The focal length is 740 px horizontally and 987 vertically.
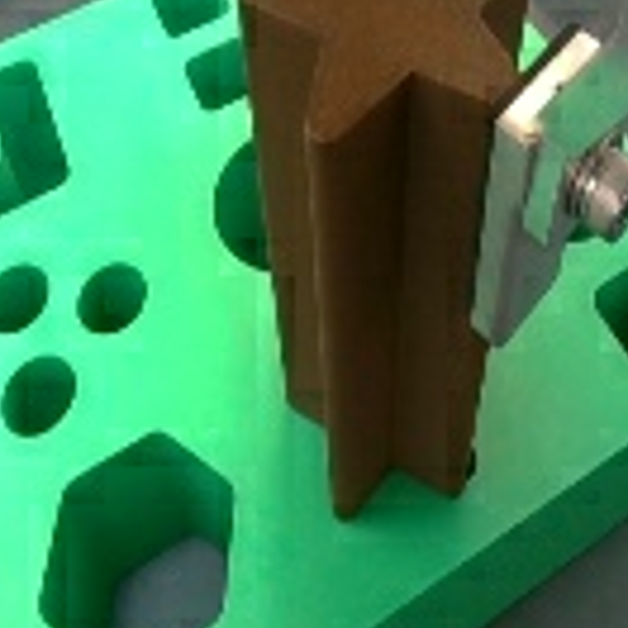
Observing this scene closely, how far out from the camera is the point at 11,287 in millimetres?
248

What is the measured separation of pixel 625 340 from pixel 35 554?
19.0cm

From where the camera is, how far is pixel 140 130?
0.892ft

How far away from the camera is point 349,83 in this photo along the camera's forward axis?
0.119 m

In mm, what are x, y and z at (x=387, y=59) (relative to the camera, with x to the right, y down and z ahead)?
(12, -31, 121)

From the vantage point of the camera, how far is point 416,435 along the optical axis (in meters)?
0.174

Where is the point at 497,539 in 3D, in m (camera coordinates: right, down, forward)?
(0.047, 0.044, 0.187)

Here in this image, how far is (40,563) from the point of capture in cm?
19.4

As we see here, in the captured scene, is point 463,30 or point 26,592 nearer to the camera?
point 463,30

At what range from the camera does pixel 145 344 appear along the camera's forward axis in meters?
0.225

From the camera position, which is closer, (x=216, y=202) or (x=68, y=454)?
(x=68, y=454)

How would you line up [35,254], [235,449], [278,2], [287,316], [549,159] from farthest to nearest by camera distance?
[35,254]
[235,449]
[287,316]
[278,2]
[549,159]

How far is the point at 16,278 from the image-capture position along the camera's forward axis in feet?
0.811

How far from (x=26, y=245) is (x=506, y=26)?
173mm

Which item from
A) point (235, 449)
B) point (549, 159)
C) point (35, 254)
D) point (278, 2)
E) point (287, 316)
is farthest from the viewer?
point (35, 254)

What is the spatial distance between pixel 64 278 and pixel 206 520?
7.3 cm

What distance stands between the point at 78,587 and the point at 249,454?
0.058 metres

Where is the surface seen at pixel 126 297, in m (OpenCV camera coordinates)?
(-0.062, -0.004, 0.248)

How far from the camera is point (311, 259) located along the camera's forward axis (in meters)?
0.157

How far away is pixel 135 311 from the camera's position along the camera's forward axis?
0.252m

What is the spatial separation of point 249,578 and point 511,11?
117 mm

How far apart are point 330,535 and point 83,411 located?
77mm

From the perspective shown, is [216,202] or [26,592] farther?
[216,202]
